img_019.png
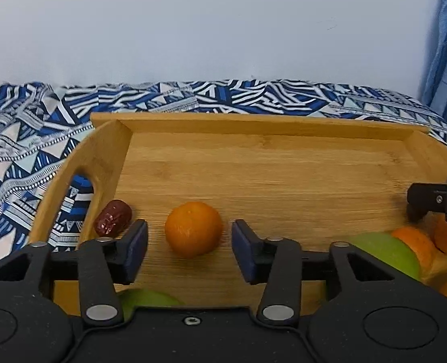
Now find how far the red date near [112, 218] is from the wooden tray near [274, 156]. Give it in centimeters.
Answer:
14.8
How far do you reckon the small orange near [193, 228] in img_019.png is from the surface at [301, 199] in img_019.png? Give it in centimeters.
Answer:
9.7
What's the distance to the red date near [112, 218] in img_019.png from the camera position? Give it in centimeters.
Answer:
18.5
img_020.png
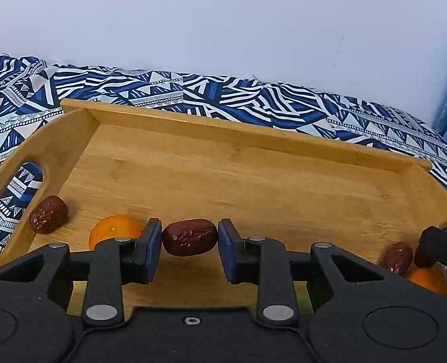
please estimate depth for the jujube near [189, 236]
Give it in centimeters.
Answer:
14.7
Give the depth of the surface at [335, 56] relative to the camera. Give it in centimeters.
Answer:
40.5
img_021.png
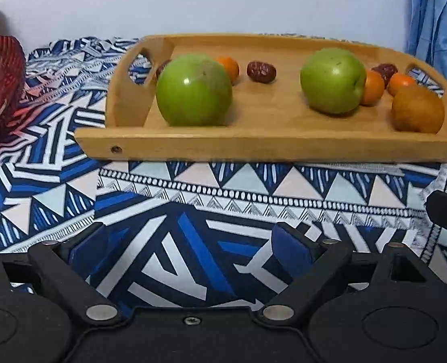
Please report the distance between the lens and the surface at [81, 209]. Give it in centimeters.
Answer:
18.2
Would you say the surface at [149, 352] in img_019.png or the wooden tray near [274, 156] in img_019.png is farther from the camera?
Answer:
wooden tray near [274, 156] in img_019.png
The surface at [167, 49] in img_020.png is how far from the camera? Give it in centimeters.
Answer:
39.5
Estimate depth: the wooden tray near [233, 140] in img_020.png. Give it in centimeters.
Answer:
25.7
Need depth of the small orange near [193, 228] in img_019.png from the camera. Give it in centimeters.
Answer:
17.5
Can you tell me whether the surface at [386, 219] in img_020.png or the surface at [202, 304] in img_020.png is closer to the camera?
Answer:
surface at [202, 304] in img_020.png
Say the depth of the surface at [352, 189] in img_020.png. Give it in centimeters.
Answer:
24.4
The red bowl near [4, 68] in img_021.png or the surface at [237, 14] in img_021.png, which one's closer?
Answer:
red bowl near [4, 68] in img_021.png
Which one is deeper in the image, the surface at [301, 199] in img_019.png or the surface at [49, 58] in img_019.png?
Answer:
surface at [49, 58] in img_019.png
